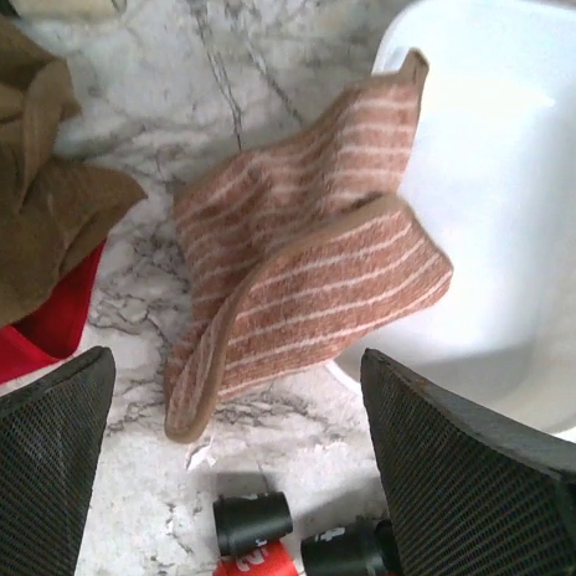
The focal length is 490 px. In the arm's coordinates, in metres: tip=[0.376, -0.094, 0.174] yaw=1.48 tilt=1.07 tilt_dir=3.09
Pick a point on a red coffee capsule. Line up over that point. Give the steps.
Red coffee capsule: at (263, 571)
Where the gripper would land: (241, 373)
Error right in the picture ≈ 0.010 m
Error up in the picture ≈ -0.108 m
Picture right, in the arm's axes = (cos(yaw), sin(yaw)) = (cos(1.48), sin(1.48)) = (0.091, 0.996)
Picture up, in the arm's axes = (-sin(yaw), cos(yaw)) = (-0.996, 0.091)
Move = error right × picture right + error up × picture up = 0.010 × (0.091, 0.996) + (-0.108) × (-0.996, 0.091) = (0.108, 0.000) m
Goal = tip + move = (0.376, -0.094) + (0.108, 0.000) = (0.484, -0.094) m
Length of the move = √(0.108² + 0.000²) = 0.108 m
Lined up already (within 0.02 m)? 0.108 ≥ 0.02, so no
